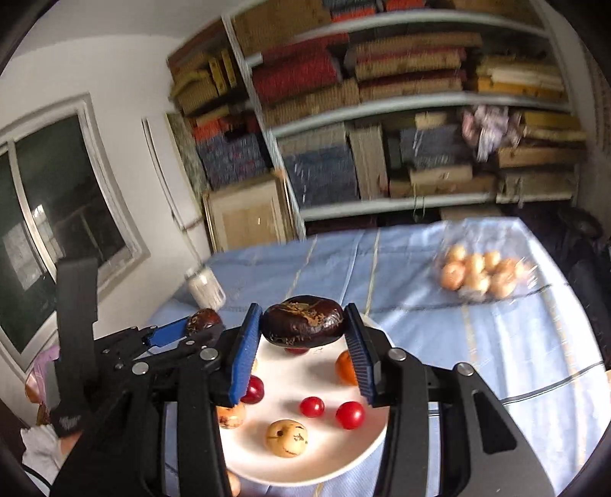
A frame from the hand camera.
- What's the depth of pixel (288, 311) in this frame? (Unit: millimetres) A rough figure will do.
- about 110 mm
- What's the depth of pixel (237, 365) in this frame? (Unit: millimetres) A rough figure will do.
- about 72 mm
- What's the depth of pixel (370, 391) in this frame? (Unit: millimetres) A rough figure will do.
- about 65 mm
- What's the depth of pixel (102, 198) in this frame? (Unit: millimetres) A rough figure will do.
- about 1002 mm
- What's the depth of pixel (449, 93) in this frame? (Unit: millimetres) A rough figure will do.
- about 760 mm
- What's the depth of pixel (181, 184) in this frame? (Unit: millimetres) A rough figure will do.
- about 1412 mm
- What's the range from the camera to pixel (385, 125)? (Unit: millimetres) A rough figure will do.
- about 1077 mm
